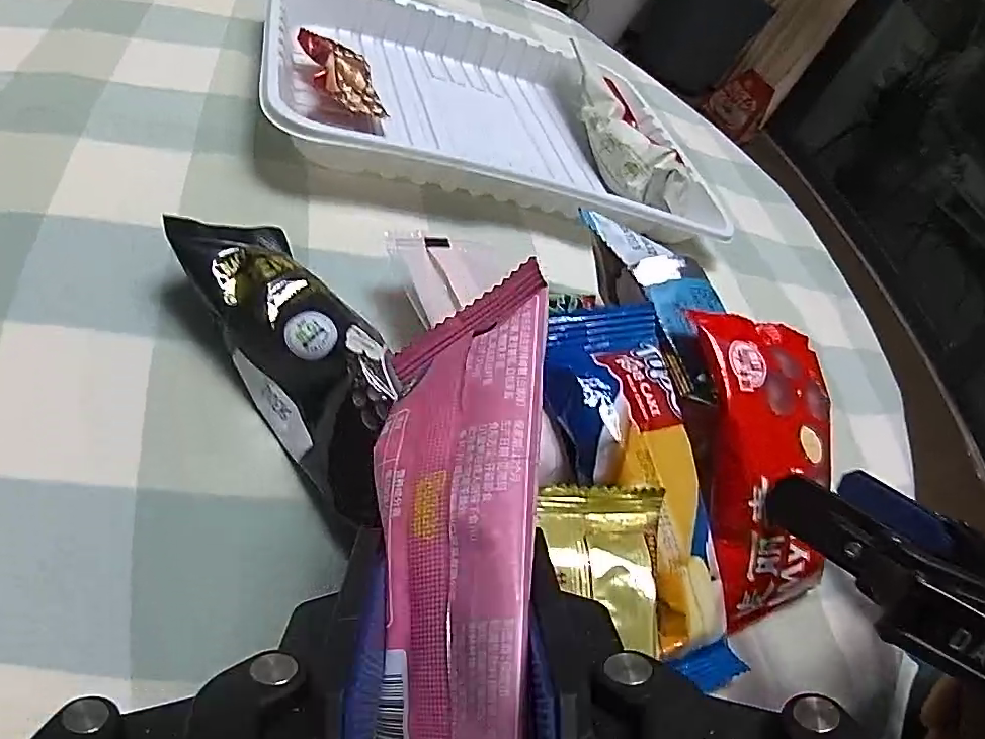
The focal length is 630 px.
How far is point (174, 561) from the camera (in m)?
0.162
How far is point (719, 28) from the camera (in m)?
2.046
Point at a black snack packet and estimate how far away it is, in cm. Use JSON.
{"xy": [313, 365], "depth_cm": 18.9}
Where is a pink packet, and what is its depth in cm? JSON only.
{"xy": [454, 461], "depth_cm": 11.0}
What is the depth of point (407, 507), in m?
0.112
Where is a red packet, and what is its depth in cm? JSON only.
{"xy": [773, 429], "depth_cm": 21.1}
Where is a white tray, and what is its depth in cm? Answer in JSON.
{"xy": [481, 104], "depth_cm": 39.4}
